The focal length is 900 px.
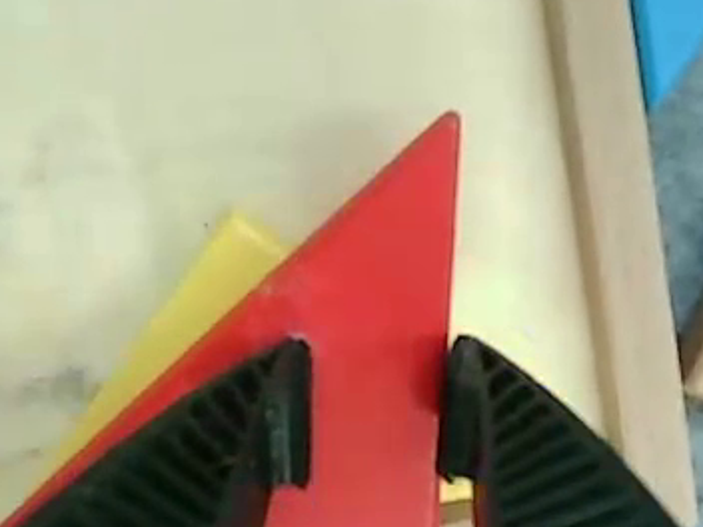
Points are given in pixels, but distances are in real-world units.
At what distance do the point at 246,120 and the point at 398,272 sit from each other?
33 mm

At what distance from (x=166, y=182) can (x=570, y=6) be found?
6.5 cm

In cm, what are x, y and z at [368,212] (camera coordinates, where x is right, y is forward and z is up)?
(0.2, 12.2, 0.7)

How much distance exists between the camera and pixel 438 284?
12.6 cm

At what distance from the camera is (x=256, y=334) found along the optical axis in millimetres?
126

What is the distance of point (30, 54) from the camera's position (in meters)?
0.131

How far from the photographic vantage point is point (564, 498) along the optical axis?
0.095 meters

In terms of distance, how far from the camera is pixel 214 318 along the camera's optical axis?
0.136 m

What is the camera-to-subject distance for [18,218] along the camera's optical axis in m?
0.138

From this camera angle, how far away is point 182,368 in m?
0.128

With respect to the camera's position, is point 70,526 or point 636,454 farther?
point 636,454

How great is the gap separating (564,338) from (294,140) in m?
0.053

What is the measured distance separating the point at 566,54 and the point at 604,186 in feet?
0.066

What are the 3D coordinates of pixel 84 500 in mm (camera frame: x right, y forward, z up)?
(-26, 91, -23)

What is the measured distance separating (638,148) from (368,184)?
4.0 centimetres

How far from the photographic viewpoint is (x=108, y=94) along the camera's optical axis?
133 mm

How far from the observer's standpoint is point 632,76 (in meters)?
0.126

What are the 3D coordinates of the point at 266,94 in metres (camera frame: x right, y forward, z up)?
(-0.013, 0.134, 0.025)

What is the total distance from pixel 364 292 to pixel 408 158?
0.020 meters

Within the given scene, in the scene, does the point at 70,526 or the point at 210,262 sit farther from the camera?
the point at 210,262
